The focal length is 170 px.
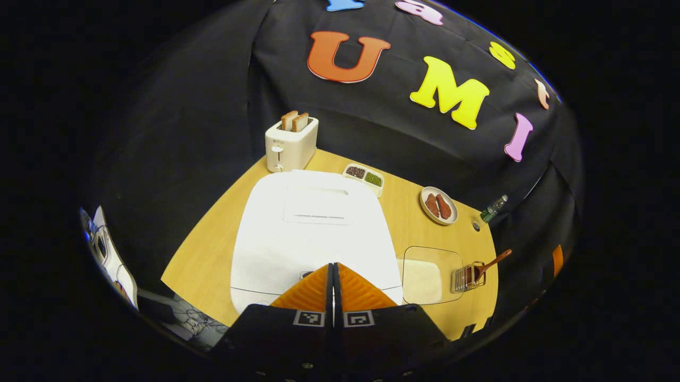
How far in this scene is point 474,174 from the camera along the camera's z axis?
0.638m

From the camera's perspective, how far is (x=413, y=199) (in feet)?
1.883

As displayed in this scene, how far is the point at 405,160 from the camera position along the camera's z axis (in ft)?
2.233

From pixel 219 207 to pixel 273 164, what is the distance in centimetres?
21.7

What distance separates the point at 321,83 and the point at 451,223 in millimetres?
764

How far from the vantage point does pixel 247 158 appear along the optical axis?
2.558 ft

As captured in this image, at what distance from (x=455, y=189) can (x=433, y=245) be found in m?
0.479

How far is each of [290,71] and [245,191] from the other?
0.548m

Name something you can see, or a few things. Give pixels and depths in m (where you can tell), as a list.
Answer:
- white rice cooker (313,228)
- wooden spoon (491,263)
- wire chopstick holder (467,277)
- toaster (290,142): 0.405 m
- wooden bench (207,254): 0.281 m

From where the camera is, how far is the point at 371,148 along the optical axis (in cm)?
66.9

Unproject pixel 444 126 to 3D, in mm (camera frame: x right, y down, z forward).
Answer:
(426, -303, 541)

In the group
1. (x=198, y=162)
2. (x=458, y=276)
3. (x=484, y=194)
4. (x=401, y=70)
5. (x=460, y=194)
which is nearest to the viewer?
(x=458, y=276)

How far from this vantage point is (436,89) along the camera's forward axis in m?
0.455

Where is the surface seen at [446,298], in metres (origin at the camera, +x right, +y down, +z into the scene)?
(0.297, 0.333, 0.307)

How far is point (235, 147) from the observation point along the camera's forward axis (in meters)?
0.666

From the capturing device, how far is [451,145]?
1.926 ft

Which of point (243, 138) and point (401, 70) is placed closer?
point (401, 70)

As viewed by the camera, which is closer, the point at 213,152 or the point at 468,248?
the point at 468,248
